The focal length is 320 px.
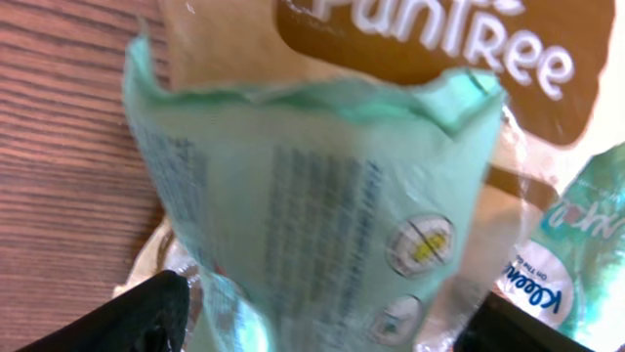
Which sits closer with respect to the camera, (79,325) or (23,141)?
(79,325)

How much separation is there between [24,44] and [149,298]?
0.09m

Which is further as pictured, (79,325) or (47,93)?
(47,93)

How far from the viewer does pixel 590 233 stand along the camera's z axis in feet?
0.36

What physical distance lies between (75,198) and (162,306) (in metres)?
0.07

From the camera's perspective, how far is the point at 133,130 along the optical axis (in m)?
0.11

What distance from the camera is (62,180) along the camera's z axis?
0.380 ft

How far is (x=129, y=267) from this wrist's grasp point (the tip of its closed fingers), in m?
0.09

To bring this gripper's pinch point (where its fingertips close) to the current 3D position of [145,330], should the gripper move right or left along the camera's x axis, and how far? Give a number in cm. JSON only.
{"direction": "left", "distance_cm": 4.0}

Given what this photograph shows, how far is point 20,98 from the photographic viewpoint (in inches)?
4.08

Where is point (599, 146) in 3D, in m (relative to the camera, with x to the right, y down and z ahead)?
(0.101, -0.011, 0.111)

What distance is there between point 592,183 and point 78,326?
15.4cm

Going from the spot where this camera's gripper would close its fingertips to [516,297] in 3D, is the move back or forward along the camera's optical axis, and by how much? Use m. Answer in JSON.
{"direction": "forward", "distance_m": 0.028}

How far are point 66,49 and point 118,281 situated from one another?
9.3 cm

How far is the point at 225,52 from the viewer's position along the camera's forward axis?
4.07 inches

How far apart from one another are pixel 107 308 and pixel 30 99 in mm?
81

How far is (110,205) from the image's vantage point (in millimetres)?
122

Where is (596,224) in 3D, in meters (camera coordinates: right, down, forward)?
(0.097, 0.016, 0.108)

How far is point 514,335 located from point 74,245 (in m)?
0.15

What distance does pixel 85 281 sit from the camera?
134 mm

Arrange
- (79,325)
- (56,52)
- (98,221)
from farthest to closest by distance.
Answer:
(98,221) > (56,52) > (79,325)

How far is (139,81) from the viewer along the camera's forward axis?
4.09 inches

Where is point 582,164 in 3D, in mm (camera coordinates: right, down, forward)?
(96, -4, 112)

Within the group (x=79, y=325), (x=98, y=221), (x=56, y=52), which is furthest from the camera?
(x=98, y=221)

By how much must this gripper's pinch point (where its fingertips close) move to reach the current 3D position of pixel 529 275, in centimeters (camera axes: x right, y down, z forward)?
(8.4, 0.4, 2.5)

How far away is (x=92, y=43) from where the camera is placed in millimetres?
100

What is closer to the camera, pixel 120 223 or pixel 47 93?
pixel 47 93
